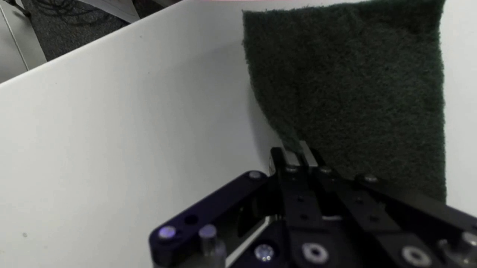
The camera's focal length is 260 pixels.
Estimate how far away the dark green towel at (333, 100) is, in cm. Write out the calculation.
Physical size ≈ 11.3 cm
Edges: (258, 101), (443, 100)
Apparent size = sqrt((443 - 258)^2 + (101 - 100)^2) = 185 px
Depth = focal length * physical size / apparent size = 260 * 11.3 / 185 = 15.9 cm
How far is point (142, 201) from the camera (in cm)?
20.9
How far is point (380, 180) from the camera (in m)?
0.119
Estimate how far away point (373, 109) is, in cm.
16.2
